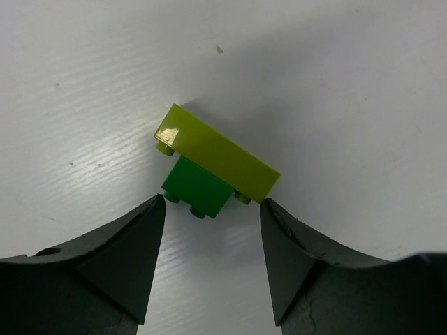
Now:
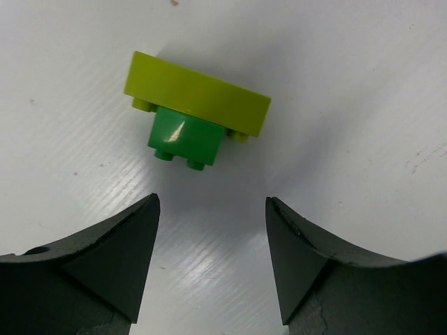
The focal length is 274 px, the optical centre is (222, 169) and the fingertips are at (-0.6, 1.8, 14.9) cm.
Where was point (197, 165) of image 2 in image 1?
[199, 214]
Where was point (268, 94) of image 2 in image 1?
[278, 170]
